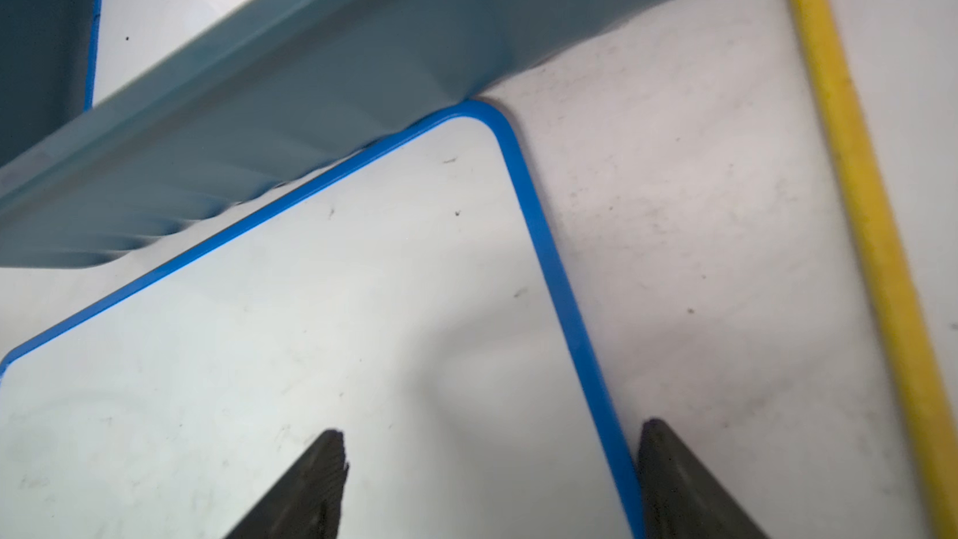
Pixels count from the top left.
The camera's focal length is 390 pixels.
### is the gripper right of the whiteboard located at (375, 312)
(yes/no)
yes

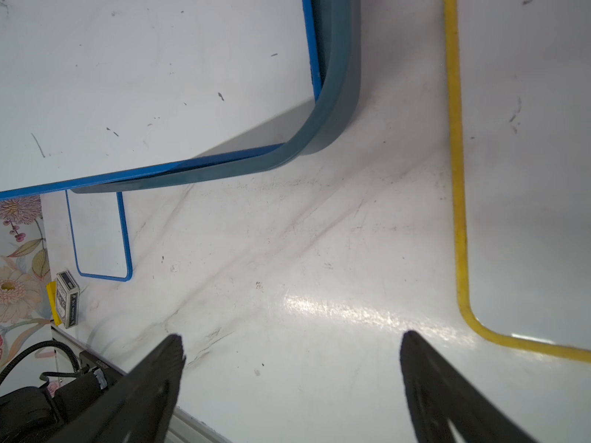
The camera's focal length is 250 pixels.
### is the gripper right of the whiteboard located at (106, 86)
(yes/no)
yes

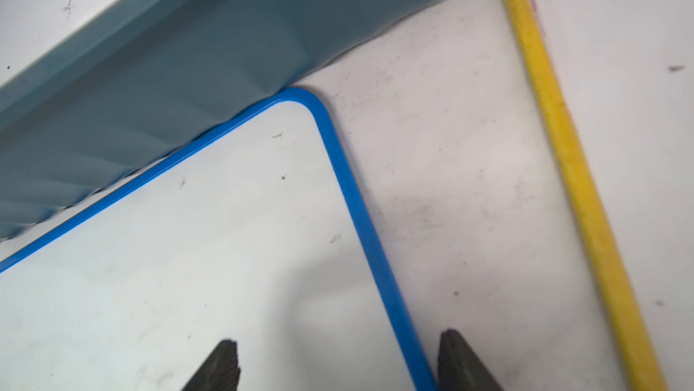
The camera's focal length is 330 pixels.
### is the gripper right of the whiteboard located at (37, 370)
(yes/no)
yes

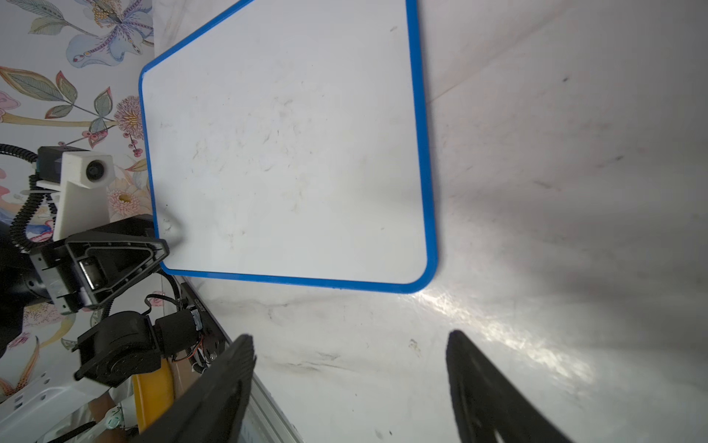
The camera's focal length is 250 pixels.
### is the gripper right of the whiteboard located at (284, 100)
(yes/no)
yes

